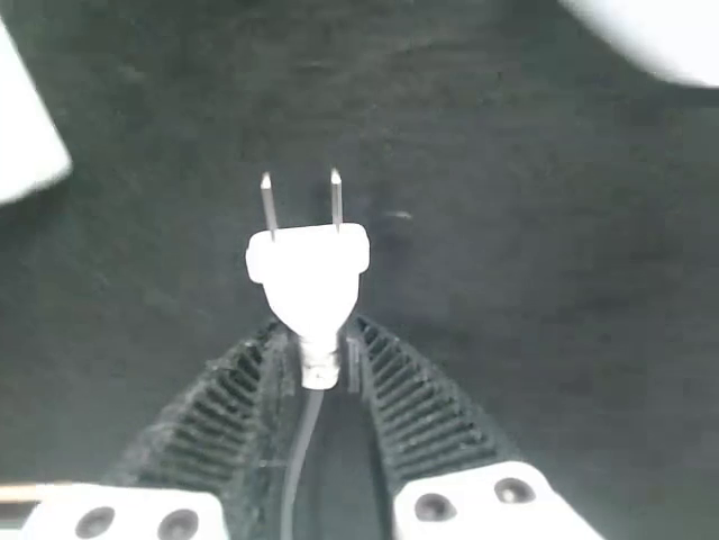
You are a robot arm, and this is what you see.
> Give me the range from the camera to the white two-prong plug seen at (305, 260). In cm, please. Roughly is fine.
10
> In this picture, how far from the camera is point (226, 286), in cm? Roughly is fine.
12
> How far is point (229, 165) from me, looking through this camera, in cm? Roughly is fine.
11
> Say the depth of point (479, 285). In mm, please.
125
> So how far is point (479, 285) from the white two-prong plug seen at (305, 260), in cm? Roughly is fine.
5
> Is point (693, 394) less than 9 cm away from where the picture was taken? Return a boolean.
False
